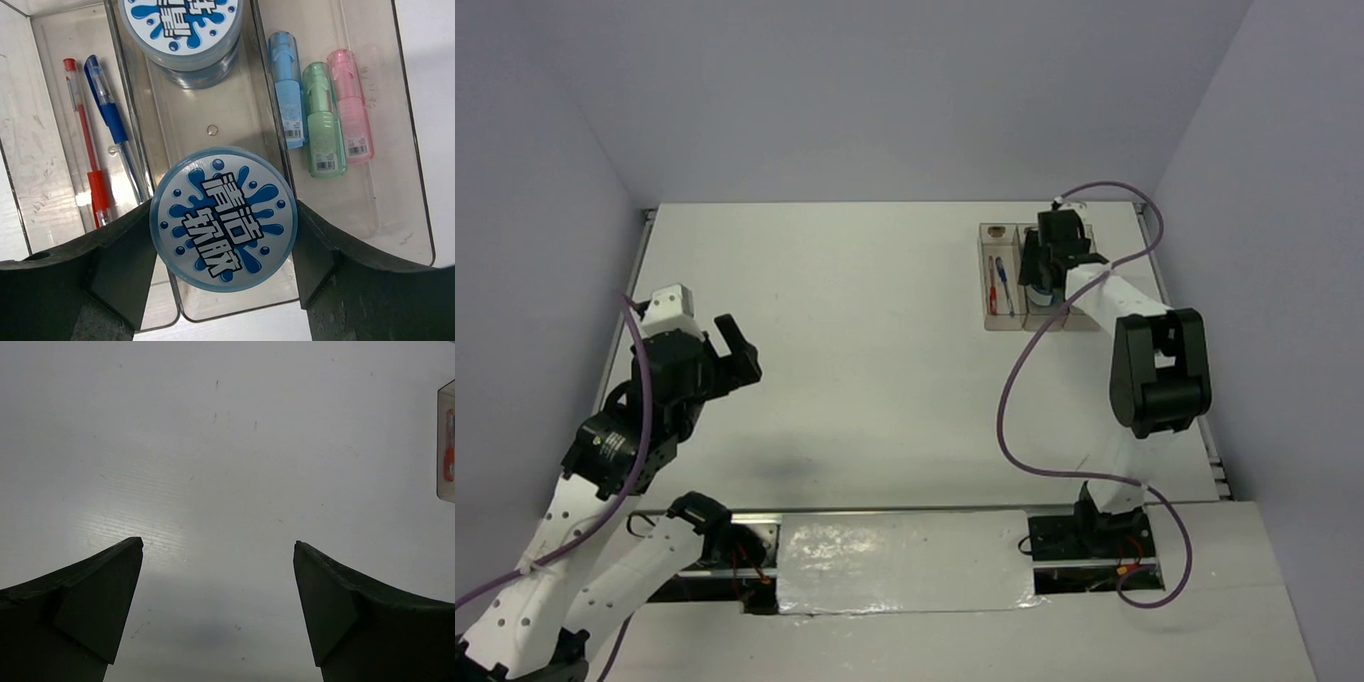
### The red pen at (86, 153) — depth?
1: 388 mm 2: 669 mm 3: 130 mm 4: 225 mm
4

### What's the distance from my viewpoint to the round blue-white tape roll at (223, 236)?
1: 121 mm 2: 190 mm
1

### the spot at pixel (203, 235) vs the dark blue pen at (112, 124), which is further away
1: the spot at pixel (203, 235) 2: the dark blue pen at (112, 124)
2

### is the camera less than 30 mm away from the spot at pixel (54, 279)
1: Yes 2: No
2

### distance from camera to the spot at pixel (36, 153)?
1: 132 mm 2: 225 mm
2

